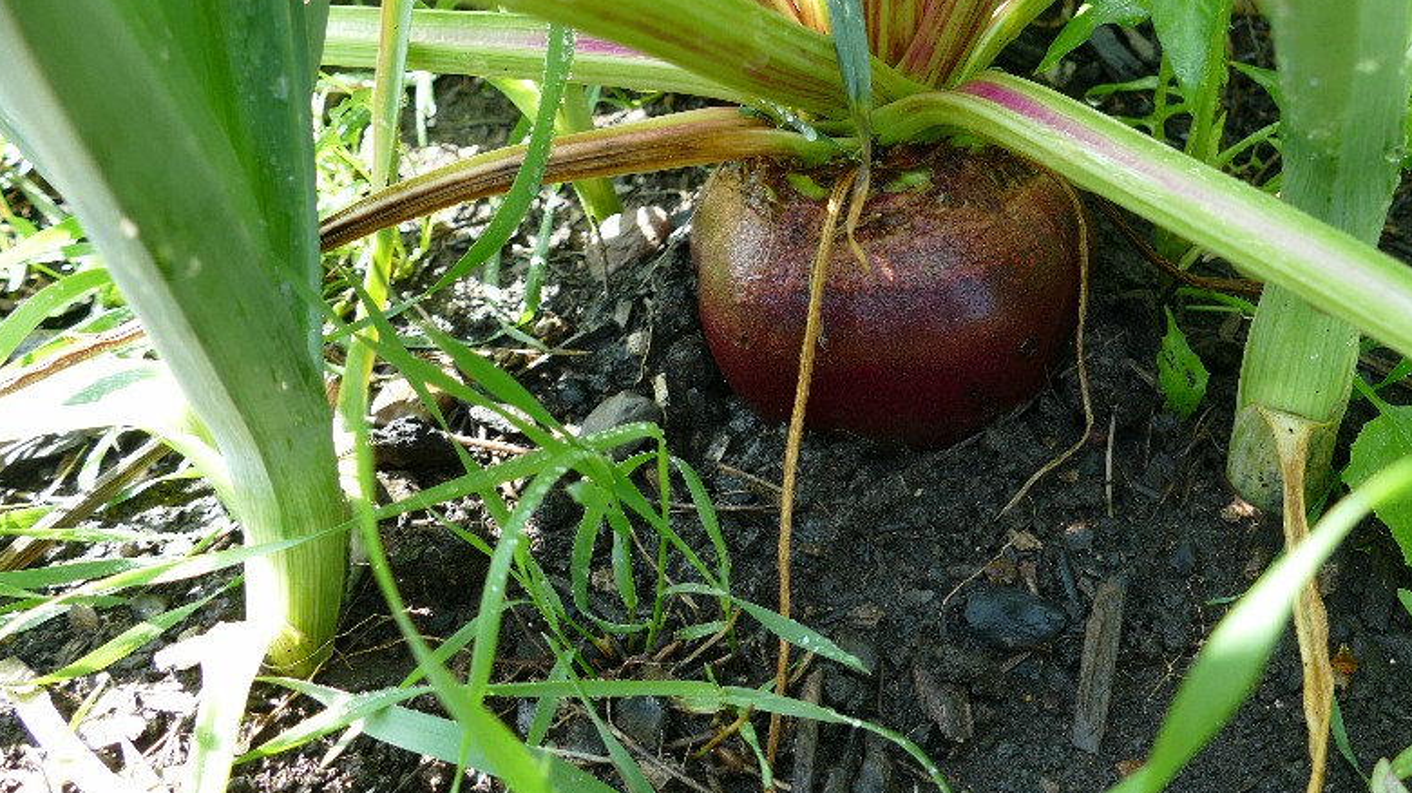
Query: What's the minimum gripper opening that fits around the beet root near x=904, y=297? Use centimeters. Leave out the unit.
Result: 9
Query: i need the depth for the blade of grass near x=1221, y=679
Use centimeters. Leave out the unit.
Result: 25
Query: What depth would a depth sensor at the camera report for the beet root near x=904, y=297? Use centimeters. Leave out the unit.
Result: 42
